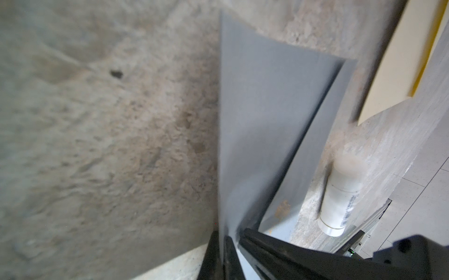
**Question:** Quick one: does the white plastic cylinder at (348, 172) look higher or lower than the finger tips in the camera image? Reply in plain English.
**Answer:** The white plastic cylinder at (348, 172) is higher in the camera image.

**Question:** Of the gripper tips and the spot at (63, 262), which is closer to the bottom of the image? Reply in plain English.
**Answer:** The spot at (63, 262) is closer to the bottom edge than the gripper tips.

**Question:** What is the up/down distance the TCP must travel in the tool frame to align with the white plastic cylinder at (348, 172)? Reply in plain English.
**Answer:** Target offset 1.0 centimetres up.

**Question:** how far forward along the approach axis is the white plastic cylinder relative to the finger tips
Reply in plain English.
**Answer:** It's 5.0 centimetres.

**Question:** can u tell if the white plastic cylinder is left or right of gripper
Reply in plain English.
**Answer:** Going by the photo, right.

